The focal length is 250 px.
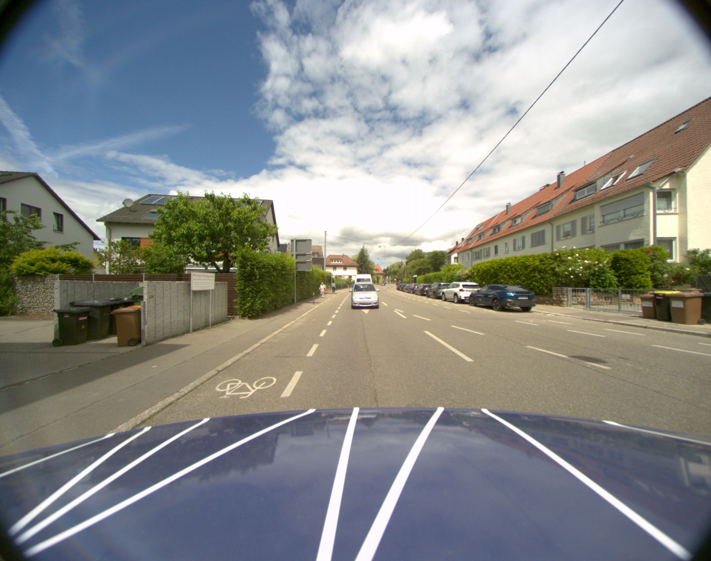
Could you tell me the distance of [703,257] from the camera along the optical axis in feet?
46.0

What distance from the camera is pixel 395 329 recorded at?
29.7ft

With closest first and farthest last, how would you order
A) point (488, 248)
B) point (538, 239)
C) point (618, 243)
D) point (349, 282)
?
point (618, 243) < point (538, 239) < point (488, 248) < point (349, 282)

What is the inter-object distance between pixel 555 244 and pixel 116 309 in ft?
105

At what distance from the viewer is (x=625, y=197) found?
1639 centimetres

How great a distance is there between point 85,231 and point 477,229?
59.2 meters

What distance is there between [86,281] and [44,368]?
8.18 meters

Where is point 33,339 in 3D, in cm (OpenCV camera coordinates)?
(-967, 168, 745)

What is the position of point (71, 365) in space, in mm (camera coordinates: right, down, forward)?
(-5922, 1705, 5178)

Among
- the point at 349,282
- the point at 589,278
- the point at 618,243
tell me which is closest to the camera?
the point at 589,278

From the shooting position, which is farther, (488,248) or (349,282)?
(349,282)

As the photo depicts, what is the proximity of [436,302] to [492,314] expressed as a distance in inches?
292

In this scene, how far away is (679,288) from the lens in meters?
13.6

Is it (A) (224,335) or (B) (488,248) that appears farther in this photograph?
(B) (488,248)

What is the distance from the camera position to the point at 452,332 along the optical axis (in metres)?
8.32

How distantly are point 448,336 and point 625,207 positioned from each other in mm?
18574

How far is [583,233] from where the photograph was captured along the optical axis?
21.5m

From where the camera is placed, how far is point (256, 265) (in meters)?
10.5

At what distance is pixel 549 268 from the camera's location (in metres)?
14.9

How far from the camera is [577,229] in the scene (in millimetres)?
22050

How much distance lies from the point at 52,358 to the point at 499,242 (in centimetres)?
4103

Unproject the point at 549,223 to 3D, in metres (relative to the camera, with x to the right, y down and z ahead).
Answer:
(19.65, -6.06, 25.44)

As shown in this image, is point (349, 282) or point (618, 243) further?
point (349, 282)
